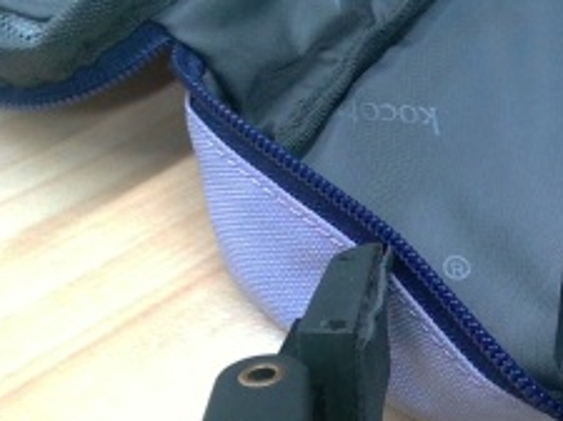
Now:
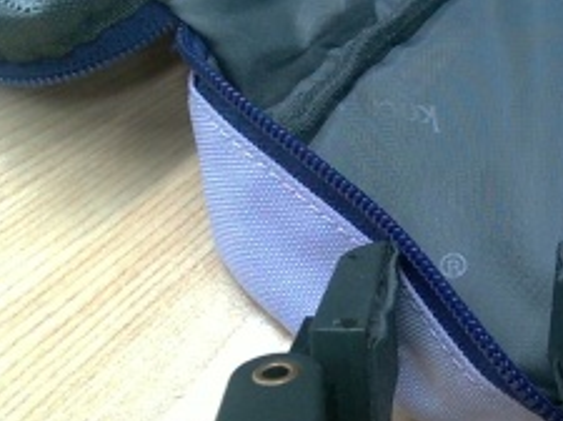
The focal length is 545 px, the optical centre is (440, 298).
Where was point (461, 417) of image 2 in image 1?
moved
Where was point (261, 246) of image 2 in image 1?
moved
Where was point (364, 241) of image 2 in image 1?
moved
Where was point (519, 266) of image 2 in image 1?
moved
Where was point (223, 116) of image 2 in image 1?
moved
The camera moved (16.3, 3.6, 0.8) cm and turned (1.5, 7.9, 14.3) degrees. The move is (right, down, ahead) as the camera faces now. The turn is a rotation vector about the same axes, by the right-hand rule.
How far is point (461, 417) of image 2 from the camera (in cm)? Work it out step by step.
Same point in image 1: it moved, so can't triangulate
Depth by eye ≈ 9.8 cm
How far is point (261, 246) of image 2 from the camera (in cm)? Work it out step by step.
Same point in image 1: it moved, so can't triangulate
Depth by eye ≈ 10.3 cm
